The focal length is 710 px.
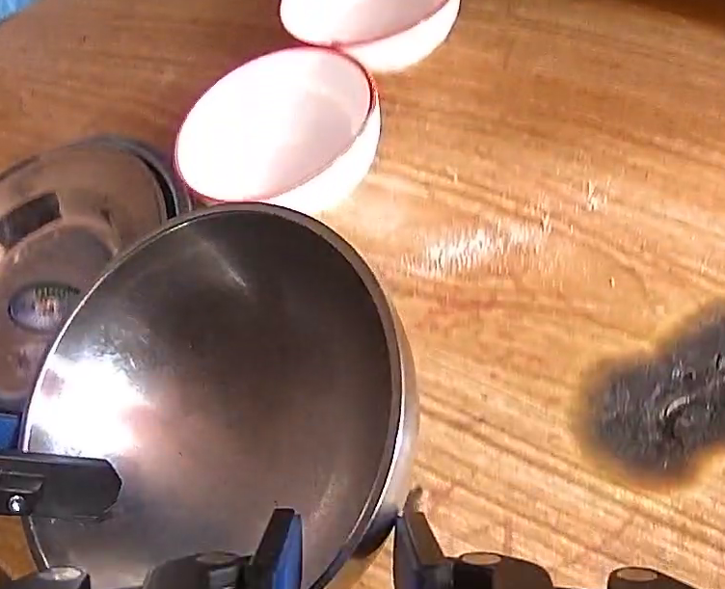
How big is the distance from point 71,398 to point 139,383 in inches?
0.81

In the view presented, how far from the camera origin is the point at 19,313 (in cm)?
31.2

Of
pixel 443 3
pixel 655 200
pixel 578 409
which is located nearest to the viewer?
pixel 578 409

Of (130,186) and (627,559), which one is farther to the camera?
(130,186)

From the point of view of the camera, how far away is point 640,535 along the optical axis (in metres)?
0.202

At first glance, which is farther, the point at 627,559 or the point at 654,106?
the point at 654,106

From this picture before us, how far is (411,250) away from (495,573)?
7.77 inches

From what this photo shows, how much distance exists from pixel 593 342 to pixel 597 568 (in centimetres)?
7.7

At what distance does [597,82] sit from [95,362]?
0.237m

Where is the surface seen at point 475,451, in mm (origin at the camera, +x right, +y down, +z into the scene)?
(38, 52, 231)

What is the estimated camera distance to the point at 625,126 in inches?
11.10

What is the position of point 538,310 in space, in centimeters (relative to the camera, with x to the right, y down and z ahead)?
(6.3, 0.5, 25.1)

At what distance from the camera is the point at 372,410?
0.519 feet

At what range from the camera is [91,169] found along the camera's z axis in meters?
0.322

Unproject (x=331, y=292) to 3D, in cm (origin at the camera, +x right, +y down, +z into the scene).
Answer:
(-0.8, 0.0, 17.3)

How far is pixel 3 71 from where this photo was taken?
0.457 meters

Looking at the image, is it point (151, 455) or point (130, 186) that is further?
point (130, 186)

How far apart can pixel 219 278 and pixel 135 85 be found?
25.5 centimetres

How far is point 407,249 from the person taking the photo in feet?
0.921

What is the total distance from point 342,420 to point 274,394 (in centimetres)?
2.3

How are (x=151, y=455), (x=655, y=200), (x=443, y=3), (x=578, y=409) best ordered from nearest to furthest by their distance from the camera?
(x=151, y=455)
(x=578, y=409)
(x=655, y=200)
(x=443, y=3)

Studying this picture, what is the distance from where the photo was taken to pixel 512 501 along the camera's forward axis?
0.720 feet

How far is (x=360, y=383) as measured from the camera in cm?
16.3
